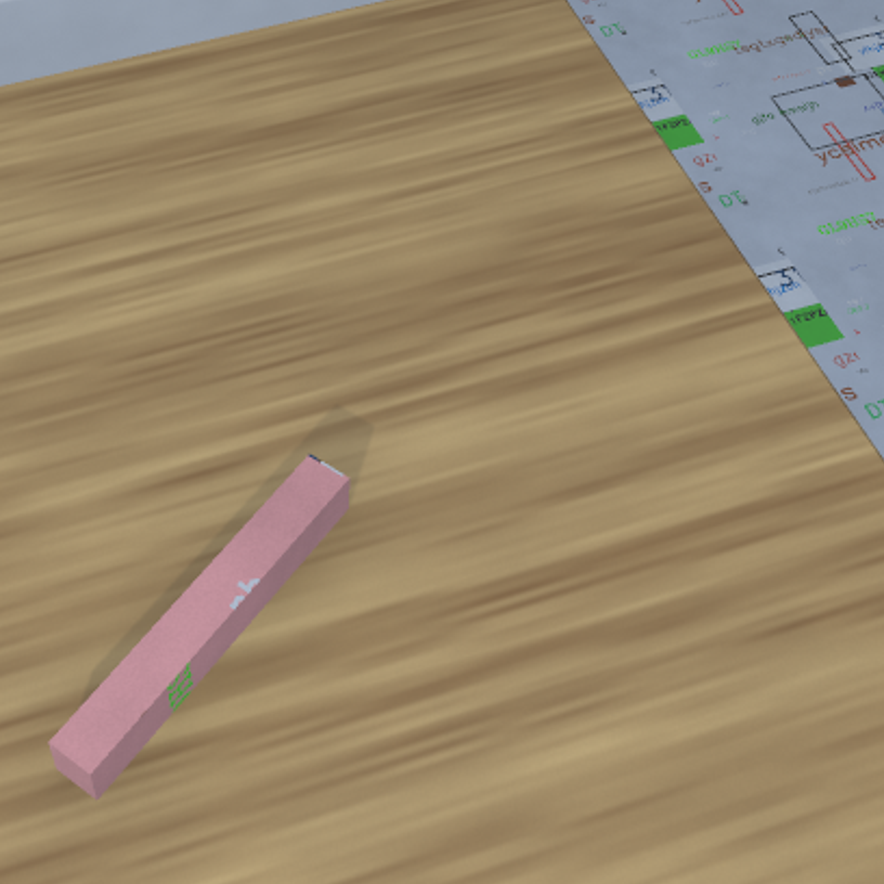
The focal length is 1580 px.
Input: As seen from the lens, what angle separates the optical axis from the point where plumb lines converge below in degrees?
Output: 35
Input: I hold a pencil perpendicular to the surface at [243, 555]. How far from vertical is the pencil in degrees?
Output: 0
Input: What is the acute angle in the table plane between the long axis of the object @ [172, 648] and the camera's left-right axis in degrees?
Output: 56
